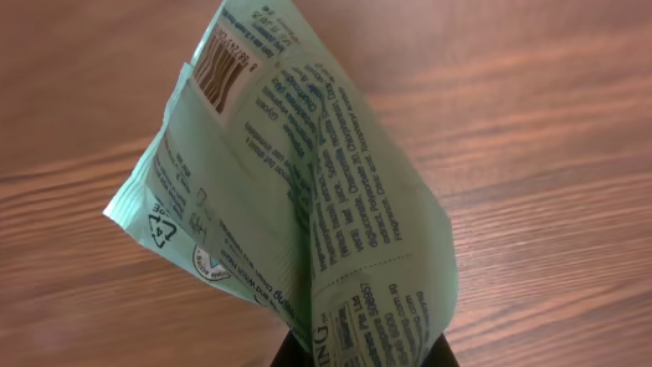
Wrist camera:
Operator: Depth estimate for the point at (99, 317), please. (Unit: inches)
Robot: Roughly 11 in
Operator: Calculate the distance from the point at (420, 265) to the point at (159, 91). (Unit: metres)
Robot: Roughly 0.20 m
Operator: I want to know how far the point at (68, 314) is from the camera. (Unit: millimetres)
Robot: Roughly 281 mm
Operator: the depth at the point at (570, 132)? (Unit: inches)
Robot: Roughly 9 in
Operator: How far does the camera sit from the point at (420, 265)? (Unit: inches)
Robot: Roughly 3 in
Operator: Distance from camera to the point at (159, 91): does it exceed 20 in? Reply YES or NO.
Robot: NO
